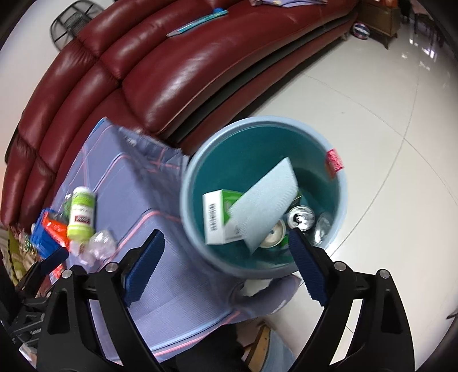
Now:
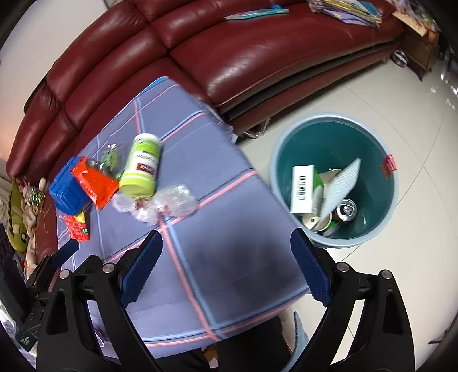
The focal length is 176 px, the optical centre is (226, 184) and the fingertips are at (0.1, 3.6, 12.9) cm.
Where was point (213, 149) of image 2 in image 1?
[125, 193]
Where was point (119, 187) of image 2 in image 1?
[68, 237]
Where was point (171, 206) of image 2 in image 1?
[96, 251]
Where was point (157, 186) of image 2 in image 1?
[95, 230]
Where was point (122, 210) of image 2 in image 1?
[75, 254]
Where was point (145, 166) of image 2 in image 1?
[80, 217]
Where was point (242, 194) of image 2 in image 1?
[143, 235]
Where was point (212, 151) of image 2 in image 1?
[125, 195]
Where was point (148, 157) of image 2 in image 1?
[82, 209]
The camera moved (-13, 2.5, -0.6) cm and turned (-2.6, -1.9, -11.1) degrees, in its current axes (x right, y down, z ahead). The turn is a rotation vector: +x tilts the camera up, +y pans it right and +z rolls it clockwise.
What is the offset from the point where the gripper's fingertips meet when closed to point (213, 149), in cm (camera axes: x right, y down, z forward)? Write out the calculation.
Match in image 1: (125, 193)
Lens distortion: too large to triangulate
Depth by eye ≈ 25.5 cm
Right of the camera = (x - centre x) × depth / focal length = (213 - 226) × 25.5 / 176 = -1.9 cm
Down from the camera = (y - centre y) × depth / focal length = (149 - 184) × 25.5 / 176 = -5.1 cm
From the fingertips = (right, down, depth) - fingertips = (-1.9, -5.1, 25.5) - (0.1, 3.6, 12.9) = (-2.0, -8.7, 12.6) cm
Between the fingers? no
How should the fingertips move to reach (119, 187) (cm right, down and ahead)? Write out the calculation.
Match in image 1: (68, 237)
Lens distortion: too large to triangulate
Depth by eye ≈ 22.8 cm
Right of the camera ≈ -16.0 cm
Down from the camera ≈ 0.6 cm
From the fingertips = (right, down, depth) - fingertips = (-16.0, 0.6, 22.8) - (0.1, 3.6, 12.9) = (-16.1, -3.0, 9.9) cm
Between the fingers? no
